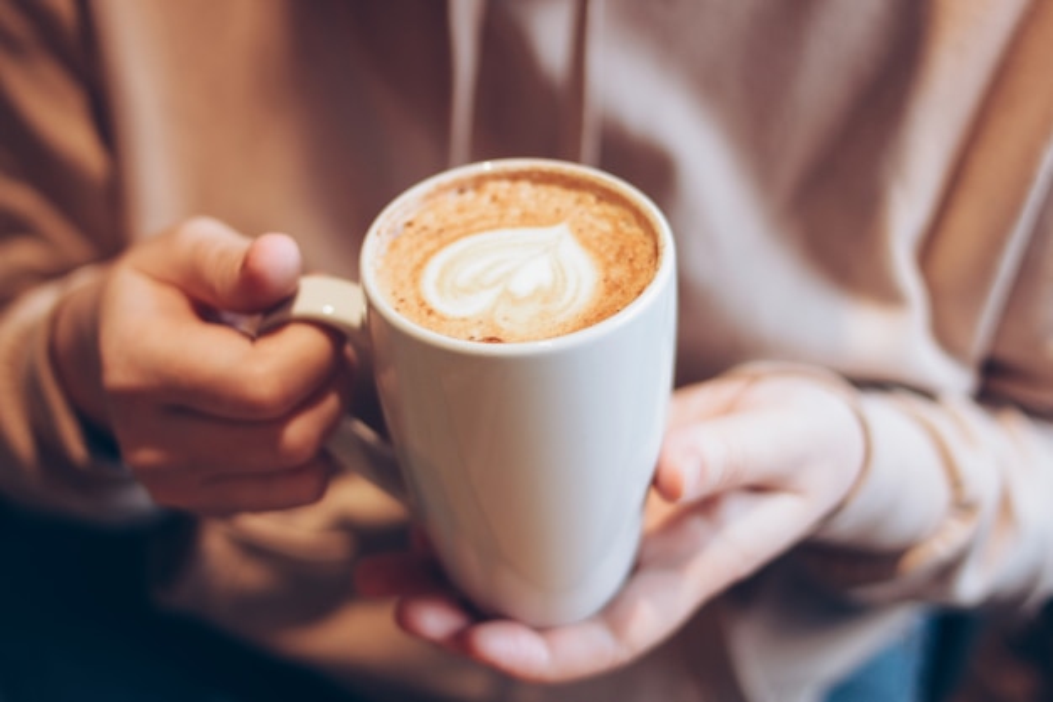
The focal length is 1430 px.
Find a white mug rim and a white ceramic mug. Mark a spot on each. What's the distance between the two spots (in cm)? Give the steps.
White mug rim: pixel (530, 344), depth: about 36.6 cm
White ceramic mug: pixel (517, 430), depth: about 38.1 cm
Gap across the image: about 2.3 cm
Depth gap = 38.1 - 36.6 = 1.5 cm
Total distance = sqrt(gap across the image^2 + depth gap^2) = sqrt(2.3^2 + 1.5^2) = 2.7 cm
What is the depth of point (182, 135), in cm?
53.2
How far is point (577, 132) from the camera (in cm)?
47.4
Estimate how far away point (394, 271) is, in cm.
41.4
